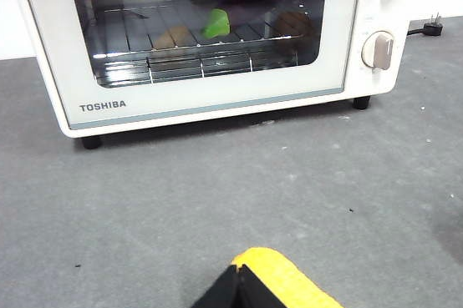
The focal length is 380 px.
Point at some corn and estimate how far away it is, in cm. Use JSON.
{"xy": [307, 300], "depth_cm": 18.3}
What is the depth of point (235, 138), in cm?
41.6
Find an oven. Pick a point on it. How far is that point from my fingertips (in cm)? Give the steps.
Where the fingertips would meet: pixel (240, 291), depth ≈ 12.3 cm
Oven: pixel (214, 87), depth ≈ 38.3 cm
Forward = object depth - fingertip depth = 38.3 - 12.3 = 26.0 cm
Right of the fingertips ≈ -2.5 cm
Down from the fingertips ≈ -14.4 cm
Straight-line distance = sqrt(forward^2 + right^2 + down^2) = sqrt(26.0^2 + (-2.5)^2 + (-14.4)^2) = 29.8 cm
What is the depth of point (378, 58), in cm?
39.9
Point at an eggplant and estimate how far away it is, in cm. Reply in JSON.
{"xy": [216, 23], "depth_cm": 35.1}
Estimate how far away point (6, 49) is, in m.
0.64
